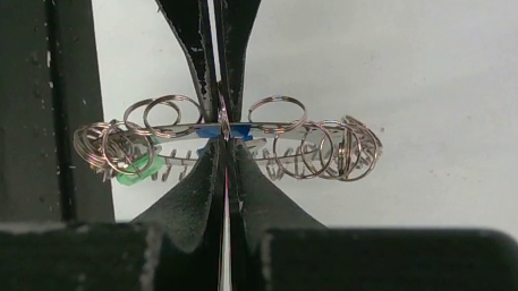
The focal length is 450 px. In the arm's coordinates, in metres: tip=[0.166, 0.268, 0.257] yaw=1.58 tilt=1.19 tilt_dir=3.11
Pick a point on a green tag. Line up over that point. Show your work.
Green tag: pixel (135, 164)
Spot straight below the gripper: (205, 197)
Offset right in the image ≈ -0.036 m
Offset up in the image ≈ 0.000 m
Image right, in the arm's axes = (cos(yaw), sin(yaw)) = (cos(1.58), sin(1.58)) = (-0.009, 1.000)
Image up, in the arm's axes = (-sin(yaw), cos(yaw)) = (-1.000, -0.009)
Move = offset right * image right + offset up * image up = -0.036 * (-0.009, 1.000) + 0.000 * (-1.000, -0.009) = (0.000, -0.036) m
Target = tip + move = (0.166, 0.268) + (0.000, -0.036) = (0.166, 0.232) m
Distance to move = sqrt(0.000^2 + (-0.036)^2) = 0.036 m
Already lined up (within 0.02 m)? 0.036 >= 0.02, so no
